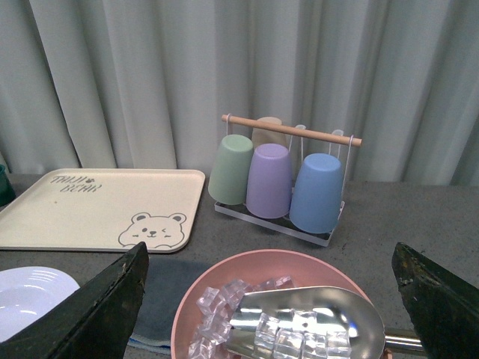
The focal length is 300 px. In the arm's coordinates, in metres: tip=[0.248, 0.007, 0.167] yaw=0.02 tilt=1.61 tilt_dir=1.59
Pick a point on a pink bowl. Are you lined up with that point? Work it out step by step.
Pink bowl: at (253, 267)
Going straight down, the gripper lands: below the image
Offset right in the image ≈ 0.002 m
Offset up in the image ≈ 0.195 m
Image right, in the arm's axes = (cos(yaw), sin(yaw)) = (cos(0.02), sin(0.02)) = (1.000, 0.020)
Image up, in the arm's axes = (-sin(yaw), cos(yaw)) = (-0.020, 1.000)
Move = offset right · image right + offset up · image up = 0.002 · (1.000, 0.020) + 0.195 · (-0.020, 1.000) = (-0.002, 0.195) m
New position = tip + move = (0.248, 0.007) + (-0.002, 0.195) = (0.246, 0.202) m
Length of the move = √((-0.002)² + 0.195²) = 0.195 m
Lined up (within 0.02 m)? 0.195 ≥ 0.02, so no
